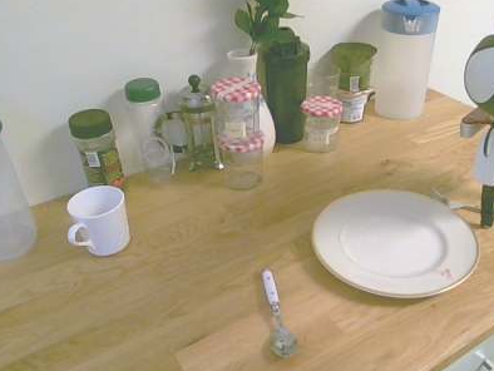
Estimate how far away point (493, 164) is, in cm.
71.6
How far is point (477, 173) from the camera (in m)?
0.738
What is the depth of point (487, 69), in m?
0.598
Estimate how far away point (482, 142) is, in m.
0.720
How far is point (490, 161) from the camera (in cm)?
71.7
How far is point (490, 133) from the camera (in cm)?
70.4
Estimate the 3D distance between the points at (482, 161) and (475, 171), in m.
0.019
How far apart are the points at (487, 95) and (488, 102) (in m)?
0.008
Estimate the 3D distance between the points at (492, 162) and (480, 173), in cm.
2.5
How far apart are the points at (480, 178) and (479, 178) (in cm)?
0.2
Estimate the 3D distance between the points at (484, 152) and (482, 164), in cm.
2.2
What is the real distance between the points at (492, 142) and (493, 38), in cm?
16.4
